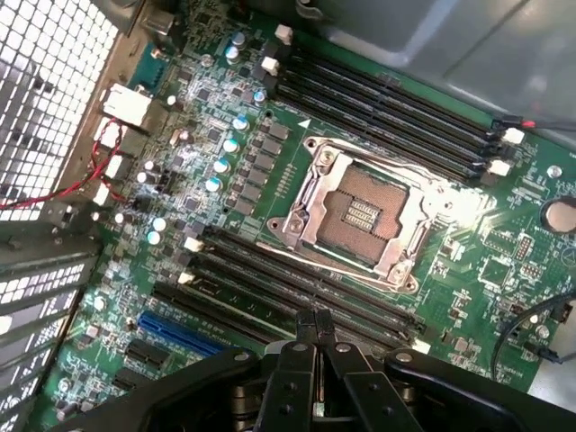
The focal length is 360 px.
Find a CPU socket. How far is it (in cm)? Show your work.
Position in the image: (364, 209)
Opposite edges: (300, 187), (425, 238)
Size in the image = √((425 − 300)² + (238 − 187)²) = 135 px
True size ≈ 8.3 cm
Distance from the camera = focal length × true size ÷ size in the image = 360 × 8.3 ÷ 135 = 22.1 cm
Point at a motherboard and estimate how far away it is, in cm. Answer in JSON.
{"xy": [301, 177], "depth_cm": 22.2}
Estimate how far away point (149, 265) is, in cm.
22.6
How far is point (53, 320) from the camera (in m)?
0.210
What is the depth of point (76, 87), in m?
0.174
